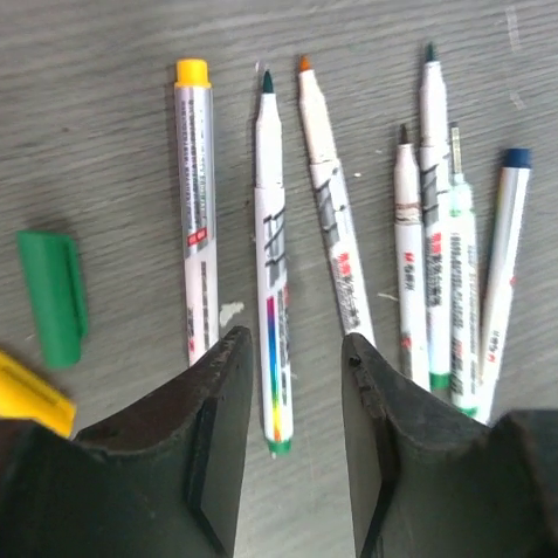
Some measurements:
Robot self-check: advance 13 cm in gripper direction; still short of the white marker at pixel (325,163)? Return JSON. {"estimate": false}
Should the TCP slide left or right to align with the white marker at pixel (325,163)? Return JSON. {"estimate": "right"}
